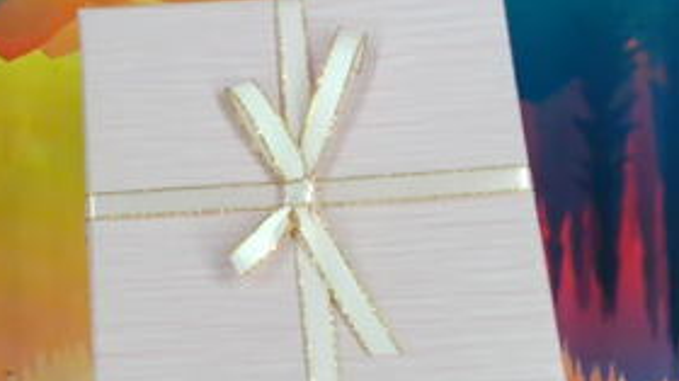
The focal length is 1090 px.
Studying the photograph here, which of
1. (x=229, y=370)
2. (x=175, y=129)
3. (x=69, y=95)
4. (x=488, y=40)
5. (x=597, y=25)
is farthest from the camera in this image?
(x=597, y=25)

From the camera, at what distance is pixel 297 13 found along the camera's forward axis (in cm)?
39.5

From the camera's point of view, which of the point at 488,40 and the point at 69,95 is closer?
the point at 488,40

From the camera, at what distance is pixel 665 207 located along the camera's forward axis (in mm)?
470

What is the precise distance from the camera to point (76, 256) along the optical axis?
437 mm

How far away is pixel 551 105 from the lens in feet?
1.53

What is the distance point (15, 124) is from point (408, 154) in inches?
6.49

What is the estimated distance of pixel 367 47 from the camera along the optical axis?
394 mm

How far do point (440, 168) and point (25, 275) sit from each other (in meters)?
0.17

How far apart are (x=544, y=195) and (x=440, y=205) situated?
10.0 cm

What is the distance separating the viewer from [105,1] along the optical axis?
44.3cm

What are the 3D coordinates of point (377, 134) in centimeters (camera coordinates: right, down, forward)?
(1.3, -1.9, 38.3)

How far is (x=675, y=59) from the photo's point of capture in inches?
18.61

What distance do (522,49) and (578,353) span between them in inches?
4.98

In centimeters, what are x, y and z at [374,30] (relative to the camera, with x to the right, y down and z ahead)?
(1.2, -5.7, 39.7)

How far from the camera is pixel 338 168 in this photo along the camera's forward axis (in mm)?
377

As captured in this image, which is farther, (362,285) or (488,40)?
(488,40)

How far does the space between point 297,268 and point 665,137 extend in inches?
7.37

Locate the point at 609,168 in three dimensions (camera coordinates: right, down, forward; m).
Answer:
(0.110, -0.008, 0.467)

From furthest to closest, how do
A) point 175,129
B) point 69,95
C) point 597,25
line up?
1. point 597,25
2. point 69,95
3. point 175,129

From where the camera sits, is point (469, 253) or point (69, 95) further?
point (69, 95)

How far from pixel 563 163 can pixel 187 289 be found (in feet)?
0.60

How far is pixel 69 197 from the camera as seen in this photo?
0.44 m
